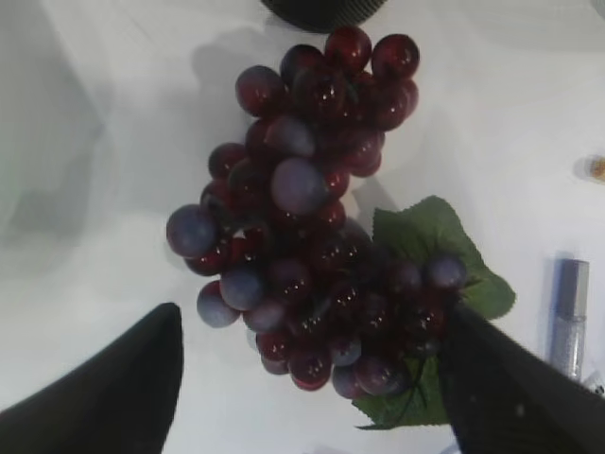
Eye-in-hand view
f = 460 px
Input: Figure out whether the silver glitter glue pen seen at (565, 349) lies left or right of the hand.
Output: right
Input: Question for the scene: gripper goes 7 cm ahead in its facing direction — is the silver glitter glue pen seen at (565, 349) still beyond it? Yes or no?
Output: Yes
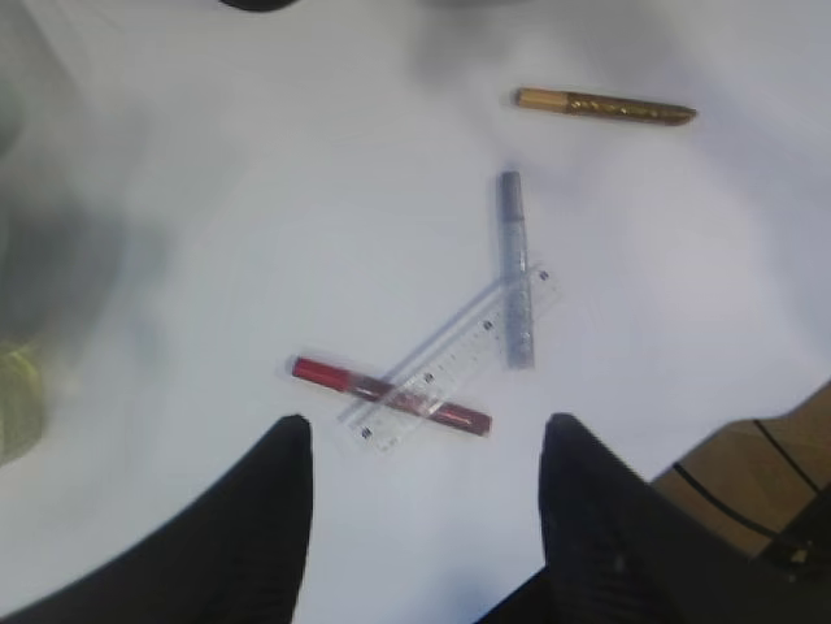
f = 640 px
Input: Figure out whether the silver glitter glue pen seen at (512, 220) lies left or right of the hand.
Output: right
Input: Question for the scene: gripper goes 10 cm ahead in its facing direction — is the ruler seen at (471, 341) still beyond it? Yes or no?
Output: Yes
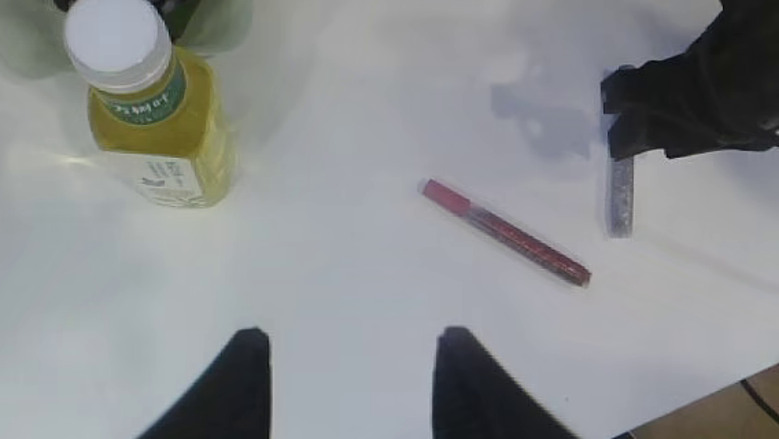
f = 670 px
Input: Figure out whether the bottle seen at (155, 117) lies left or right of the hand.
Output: left
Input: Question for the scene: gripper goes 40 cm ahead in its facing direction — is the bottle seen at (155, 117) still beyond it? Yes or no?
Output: No
